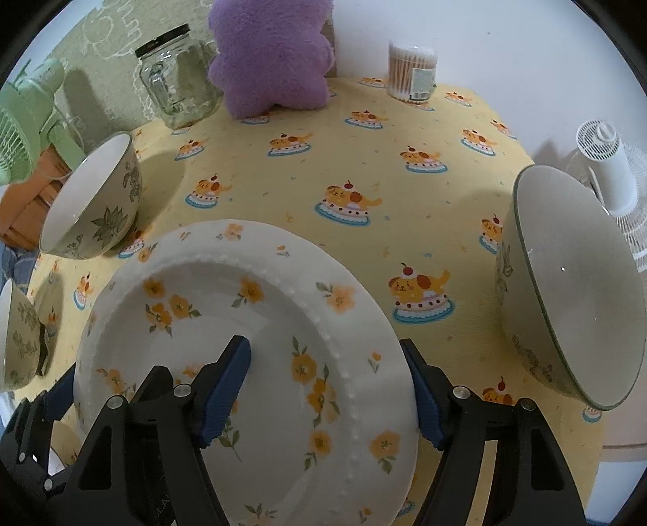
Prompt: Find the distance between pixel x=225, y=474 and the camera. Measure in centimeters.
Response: 9.6 cm

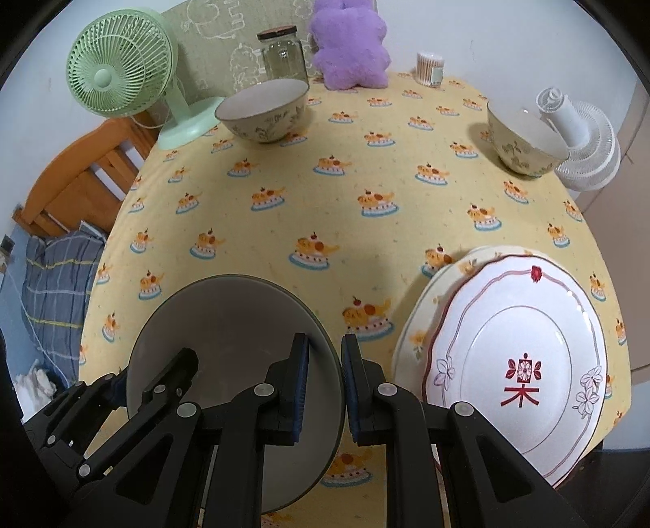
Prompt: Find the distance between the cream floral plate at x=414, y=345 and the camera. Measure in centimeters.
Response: 13.9 cm

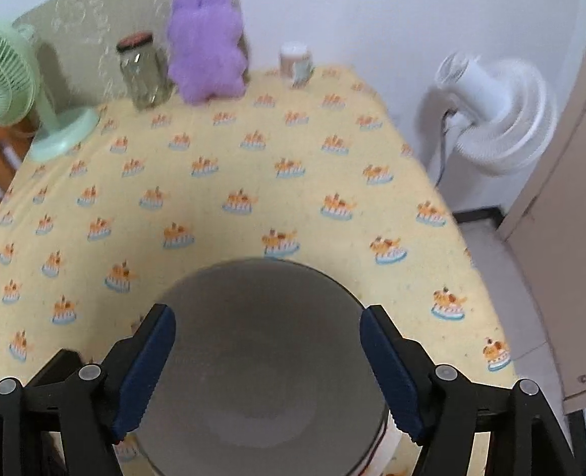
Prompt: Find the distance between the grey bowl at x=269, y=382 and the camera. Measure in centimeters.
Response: 13.2 cm

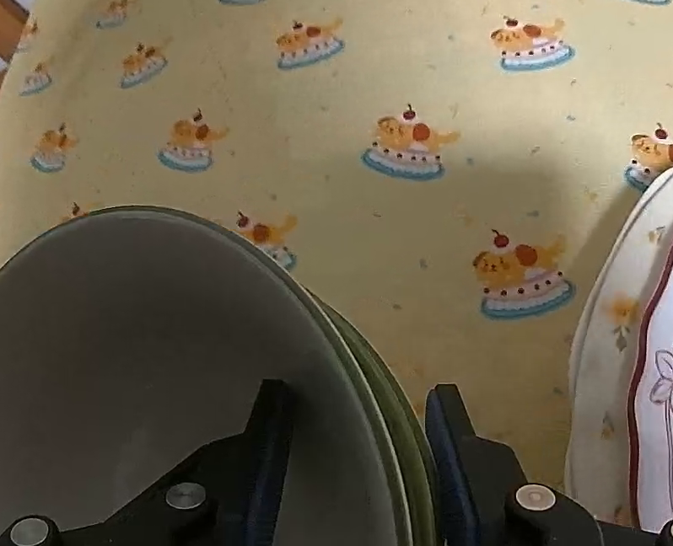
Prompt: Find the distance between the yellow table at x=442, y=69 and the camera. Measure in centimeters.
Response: 23.2 cm

